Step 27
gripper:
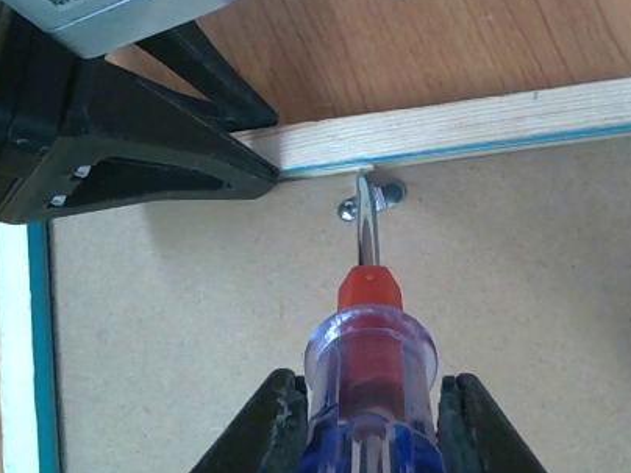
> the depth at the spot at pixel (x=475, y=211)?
195 mm.
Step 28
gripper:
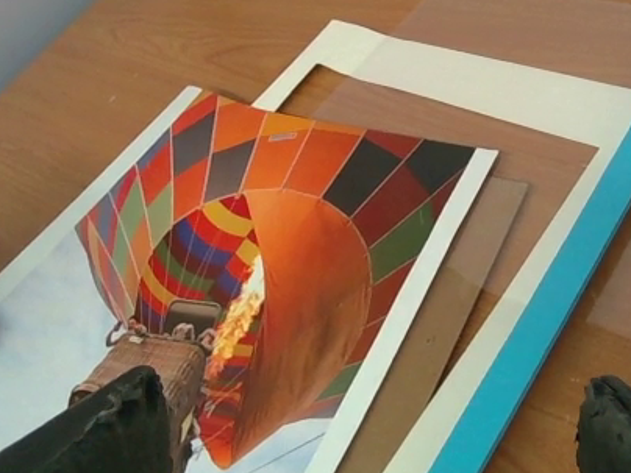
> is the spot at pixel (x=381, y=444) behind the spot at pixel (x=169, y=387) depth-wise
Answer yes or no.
No.
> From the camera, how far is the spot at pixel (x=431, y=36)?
477 mm.
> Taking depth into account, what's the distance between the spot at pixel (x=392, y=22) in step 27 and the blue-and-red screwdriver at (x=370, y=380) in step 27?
149 mm.
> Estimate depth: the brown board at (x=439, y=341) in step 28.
333 mm.
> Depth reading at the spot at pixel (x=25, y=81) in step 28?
774 mm.
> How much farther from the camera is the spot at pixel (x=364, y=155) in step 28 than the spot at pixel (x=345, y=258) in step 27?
229 mm.
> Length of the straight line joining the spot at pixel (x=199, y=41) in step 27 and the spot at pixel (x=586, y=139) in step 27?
123 mm.
